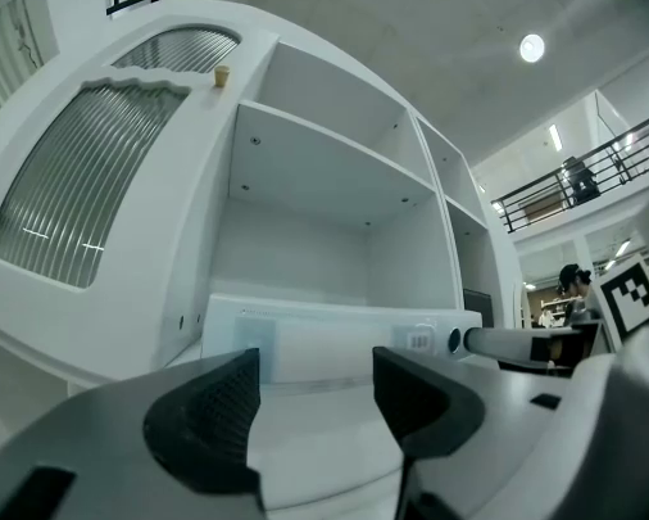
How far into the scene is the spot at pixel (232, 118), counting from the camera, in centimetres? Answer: 19.9 centimetres
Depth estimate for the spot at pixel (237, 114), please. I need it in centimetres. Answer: 21.5 centimetres
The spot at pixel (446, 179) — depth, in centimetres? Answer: 63.3 centimetres
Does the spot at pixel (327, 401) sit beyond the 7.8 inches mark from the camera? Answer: yes
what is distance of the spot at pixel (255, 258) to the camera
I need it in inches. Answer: 15.9 inches
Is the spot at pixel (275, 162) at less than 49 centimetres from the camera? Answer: yes
